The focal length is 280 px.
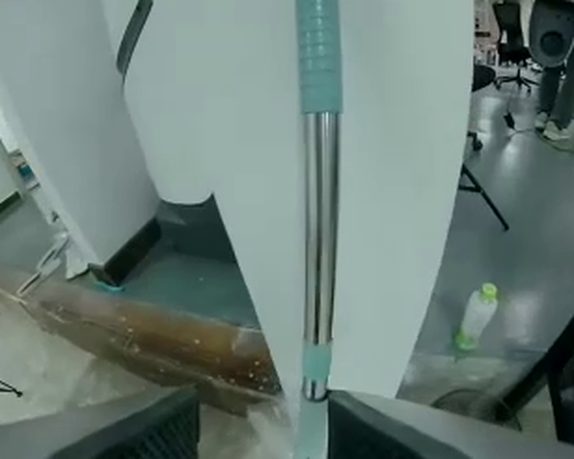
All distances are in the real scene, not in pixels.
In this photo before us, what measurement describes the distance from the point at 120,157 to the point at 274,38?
1026 millimetres

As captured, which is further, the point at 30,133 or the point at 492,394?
the point at 30,133

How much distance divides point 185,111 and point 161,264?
608 millimetres

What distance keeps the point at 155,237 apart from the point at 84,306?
16.05 inches

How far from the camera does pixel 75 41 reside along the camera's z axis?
69.7 cm

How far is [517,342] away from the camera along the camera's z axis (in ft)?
1.878

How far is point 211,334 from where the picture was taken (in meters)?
0.734

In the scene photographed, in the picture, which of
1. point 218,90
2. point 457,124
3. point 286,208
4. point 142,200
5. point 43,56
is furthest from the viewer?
point 142,200

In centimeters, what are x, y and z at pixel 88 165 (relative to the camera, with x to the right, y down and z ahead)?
(-67.3, -23.0, 82.3)

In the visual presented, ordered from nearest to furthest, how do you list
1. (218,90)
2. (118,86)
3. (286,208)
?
(218,90) < (286,208) < (118,86)

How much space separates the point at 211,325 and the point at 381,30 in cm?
77.8

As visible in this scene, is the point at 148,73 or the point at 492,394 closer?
the point at 492,394

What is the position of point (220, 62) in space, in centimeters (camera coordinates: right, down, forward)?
(-4.1, -10.9, 16.6)

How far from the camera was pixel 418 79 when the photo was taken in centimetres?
14.2

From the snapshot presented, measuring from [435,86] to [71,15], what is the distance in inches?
44.67

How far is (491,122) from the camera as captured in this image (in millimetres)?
1830

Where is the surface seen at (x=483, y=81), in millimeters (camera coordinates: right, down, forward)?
(907, -687, 1090)

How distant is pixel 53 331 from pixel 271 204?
151.1cm

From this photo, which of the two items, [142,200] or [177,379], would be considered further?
[142,200]

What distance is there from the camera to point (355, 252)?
0.748 ft

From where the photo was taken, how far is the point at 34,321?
44.68 inches

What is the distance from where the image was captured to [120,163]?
3.116ft

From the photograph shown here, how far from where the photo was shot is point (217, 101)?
0.185 meters
